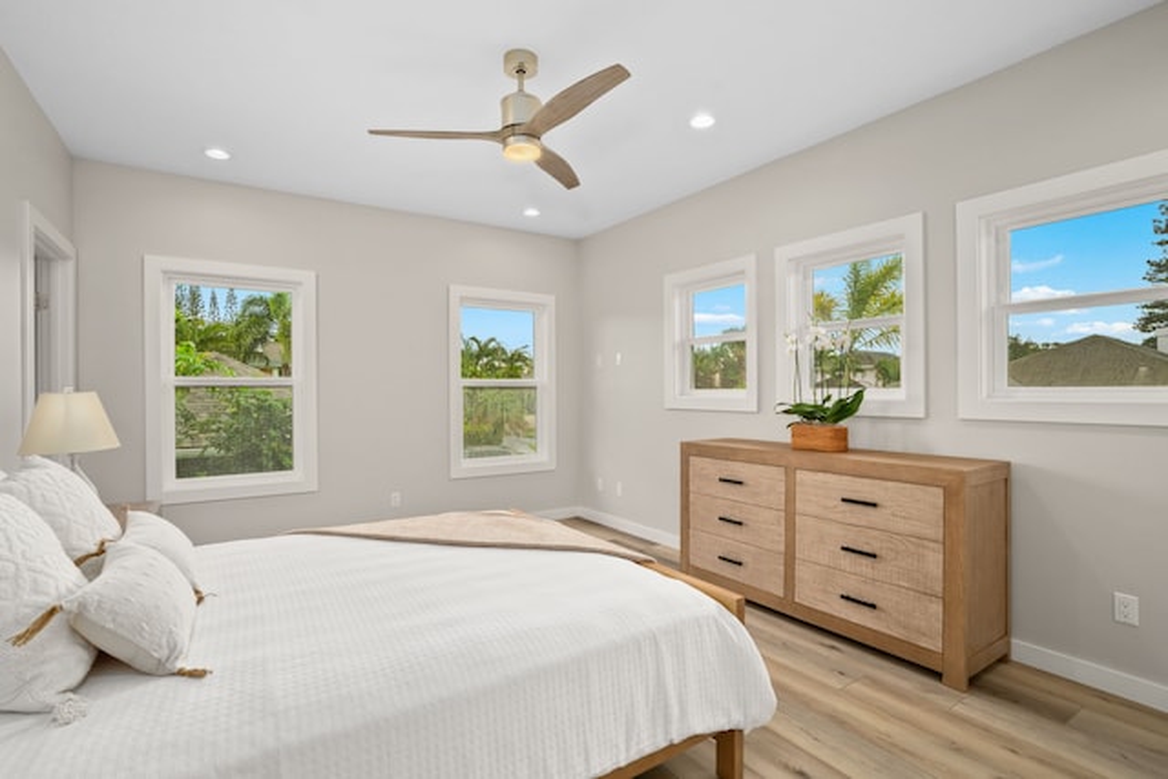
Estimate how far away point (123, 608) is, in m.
1.269
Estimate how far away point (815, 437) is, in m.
3.010
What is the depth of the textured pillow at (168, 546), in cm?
177.8
